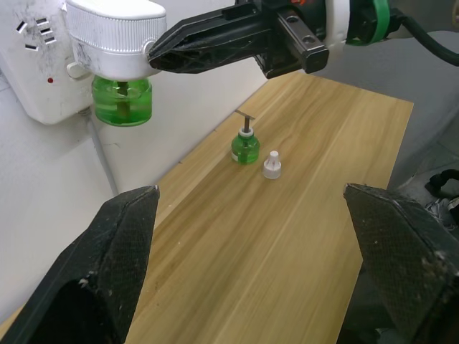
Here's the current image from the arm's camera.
Prompt: Is the width of the bottle near <122, 102> above 2 cm? Return a boolean.
Response: true

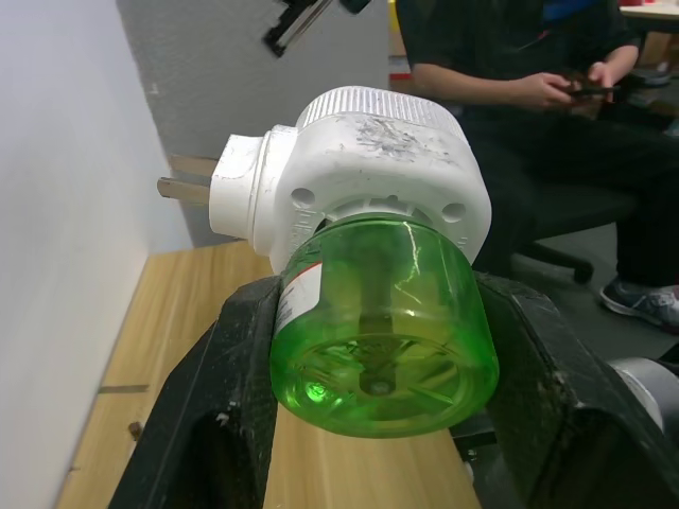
Prompt: Is the width of the green liquid bottle above 1.8 cm? Return a boolean.
Response: true

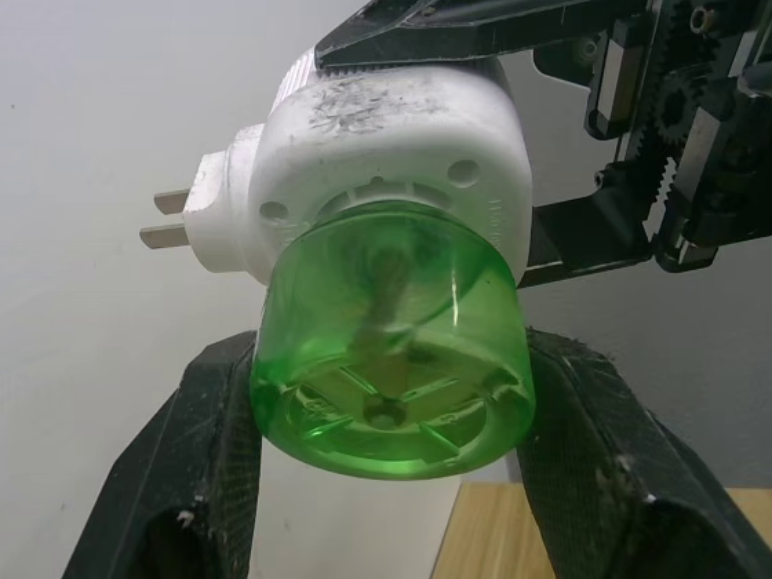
Prompt: Is the width of the green translucent liquid bottle above 5 cm? Return a boolean.
Response: false

